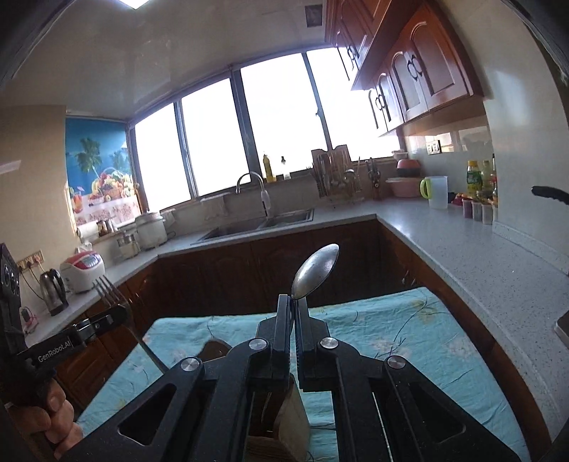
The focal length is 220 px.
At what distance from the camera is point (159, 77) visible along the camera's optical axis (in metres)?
1.256

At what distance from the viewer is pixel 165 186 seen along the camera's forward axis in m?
1.933

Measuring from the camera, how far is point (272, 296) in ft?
4.287

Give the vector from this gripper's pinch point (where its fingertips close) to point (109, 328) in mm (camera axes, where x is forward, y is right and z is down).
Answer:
(4, -158, 37)

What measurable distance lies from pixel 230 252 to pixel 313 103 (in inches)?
54.91

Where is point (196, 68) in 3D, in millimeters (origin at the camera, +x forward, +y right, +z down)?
(1359, -832, -1572)

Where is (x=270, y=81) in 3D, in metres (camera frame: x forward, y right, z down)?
(1.547, -0.169, -1.444)

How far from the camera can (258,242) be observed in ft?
3.964

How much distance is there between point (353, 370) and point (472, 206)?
933 mm

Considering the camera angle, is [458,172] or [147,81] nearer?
[458,172]

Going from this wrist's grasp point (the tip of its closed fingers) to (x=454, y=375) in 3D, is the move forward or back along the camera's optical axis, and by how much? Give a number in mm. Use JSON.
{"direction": "forward", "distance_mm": 88}

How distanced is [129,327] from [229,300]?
1.259m

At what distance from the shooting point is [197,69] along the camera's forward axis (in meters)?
1.380

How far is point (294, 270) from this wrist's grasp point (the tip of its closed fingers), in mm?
1114

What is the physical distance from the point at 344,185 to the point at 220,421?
1.466 metres

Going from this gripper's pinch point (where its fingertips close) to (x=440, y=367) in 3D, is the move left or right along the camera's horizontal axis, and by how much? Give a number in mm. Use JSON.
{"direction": "right", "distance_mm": 240}

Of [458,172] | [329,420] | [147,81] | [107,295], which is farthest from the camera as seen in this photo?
[147,81]

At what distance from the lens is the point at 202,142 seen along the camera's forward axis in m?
1.784

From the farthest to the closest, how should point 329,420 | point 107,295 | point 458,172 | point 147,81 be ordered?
point 147,81
point 458,172
point 329,420
point 107,295

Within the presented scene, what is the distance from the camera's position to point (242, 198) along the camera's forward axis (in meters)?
1.681

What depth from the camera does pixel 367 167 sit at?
4.493 feet

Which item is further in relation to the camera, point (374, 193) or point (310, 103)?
point (310, 103)

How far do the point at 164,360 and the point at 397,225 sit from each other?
89.6cm

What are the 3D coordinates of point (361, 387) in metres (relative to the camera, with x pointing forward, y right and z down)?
(0.054, 0.022, 0.044)

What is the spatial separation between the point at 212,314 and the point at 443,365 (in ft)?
4.734

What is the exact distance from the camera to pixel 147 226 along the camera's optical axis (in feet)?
5.073

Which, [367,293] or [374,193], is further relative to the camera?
[374,193]
